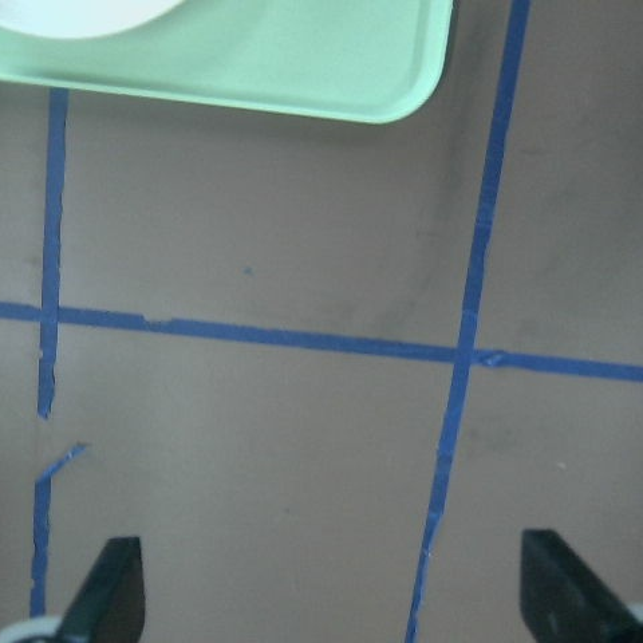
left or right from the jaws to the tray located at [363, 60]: right
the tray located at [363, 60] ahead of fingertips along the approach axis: 7.6 in
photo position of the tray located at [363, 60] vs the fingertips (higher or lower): higher
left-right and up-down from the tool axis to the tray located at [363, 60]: right by 1.2 in, up by 7.1 in
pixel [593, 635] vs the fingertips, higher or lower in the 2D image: lower
